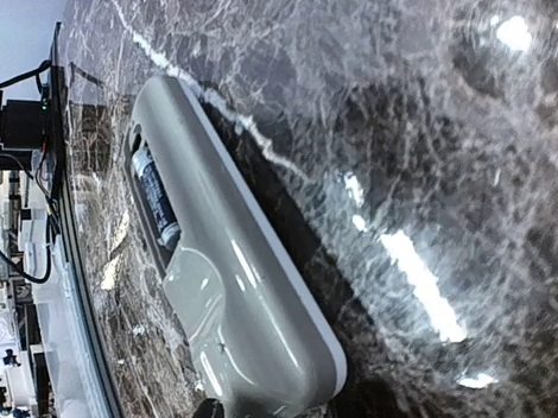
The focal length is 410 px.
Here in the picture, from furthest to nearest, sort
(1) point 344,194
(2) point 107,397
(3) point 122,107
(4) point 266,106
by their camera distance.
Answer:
(2) point 107,397 → (3) point 122,107 → (4) point 266,106 → (1) point 344,194

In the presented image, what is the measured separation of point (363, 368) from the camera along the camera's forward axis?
9.1cm

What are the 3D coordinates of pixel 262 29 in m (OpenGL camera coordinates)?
(-0.005, 0.056, -0.119)

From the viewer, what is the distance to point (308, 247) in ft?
0.344

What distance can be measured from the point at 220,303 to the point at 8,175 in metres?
1.390

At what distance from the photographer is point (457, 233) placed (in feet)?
0.238

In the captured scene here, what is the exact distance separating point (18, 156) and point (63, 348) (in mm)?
260

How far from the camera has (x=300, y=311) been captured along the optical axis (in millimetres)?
91

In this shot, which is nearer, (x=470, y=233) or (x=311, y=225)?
(x=470, y=233)

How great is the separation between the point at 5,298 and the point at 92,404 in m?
3.203

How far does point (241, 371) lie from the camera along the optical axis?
93mm

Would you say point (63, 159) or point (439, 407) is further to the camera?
point (63, 159)

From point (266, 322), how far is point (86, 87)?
12.13 inches

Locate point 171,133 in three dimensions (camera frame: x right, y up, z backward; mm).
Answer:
(-34, 24, -124)

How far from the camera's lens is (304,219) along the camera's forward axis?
10.6 cm

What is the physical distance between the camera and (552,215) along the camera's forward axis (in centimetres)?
5.8

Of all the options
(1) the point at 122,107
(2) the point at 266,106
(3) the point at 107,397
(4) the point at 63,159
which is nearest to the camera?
(2) the point at 266,106

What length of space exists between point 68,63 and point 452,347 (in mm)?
477

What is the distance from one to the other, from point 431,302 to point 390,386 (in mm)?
23

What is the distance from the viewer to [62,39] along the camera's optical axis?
463 millimetres

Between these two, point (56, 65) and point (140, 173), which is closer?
point (140, 173)

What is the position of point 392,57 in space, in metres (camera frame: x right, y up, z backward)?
(0.025, 0.033, -0.083)

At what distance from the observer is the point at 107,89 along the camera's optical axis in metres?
0.256
